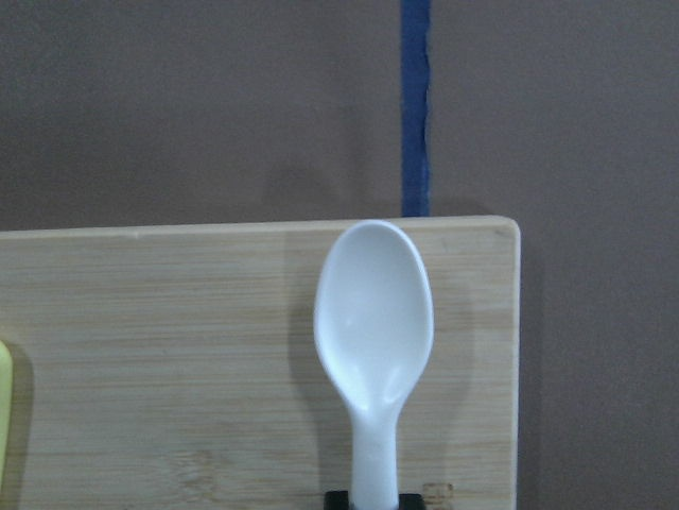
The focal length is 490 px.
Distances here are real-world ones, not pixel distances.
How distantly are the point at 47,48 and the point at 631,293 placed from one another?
0.216 m

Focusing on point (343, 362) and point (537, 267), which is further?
point (537, 267)

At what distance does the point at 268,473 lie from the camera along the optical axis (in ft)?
0.530

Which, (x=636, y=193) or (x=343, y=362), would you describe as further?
(x=636, y=193)

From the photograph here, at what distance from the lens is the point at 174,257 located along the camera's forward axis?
0.154m

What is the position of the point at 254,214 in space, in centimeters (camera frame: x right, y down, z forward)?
(-3.0, -1.5, 17.0)

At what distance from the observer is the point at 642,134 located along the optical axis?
6.49 inches

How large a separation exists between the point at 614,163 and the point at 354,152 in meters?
0.088

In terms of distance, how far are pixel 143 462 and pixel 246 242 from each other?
0.081 metres

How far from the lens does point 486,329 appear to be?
0.155 metres

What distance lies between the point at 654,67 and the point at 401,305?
117 mm

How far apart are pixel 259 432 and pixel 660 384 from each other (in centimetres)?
14.1

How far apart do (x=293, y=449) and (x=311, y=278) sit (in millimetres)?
57

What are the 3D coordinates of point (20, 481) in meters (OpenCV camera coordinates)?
(-0.106, 0.075, 0.163)

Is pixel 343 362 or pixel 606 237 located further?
pixel 606 237

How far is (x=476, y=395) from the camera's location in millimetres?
158

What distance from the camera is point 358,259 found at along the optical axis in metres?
0.144

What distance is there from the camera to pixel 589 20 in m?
0.161

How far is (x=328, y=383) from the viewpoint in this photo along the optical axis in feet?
0.515

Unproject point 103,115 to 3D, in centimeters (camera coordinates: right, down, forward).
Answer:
(-8.0, -4.8, 16.8)

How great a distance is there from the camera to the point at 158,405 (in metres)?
0.160
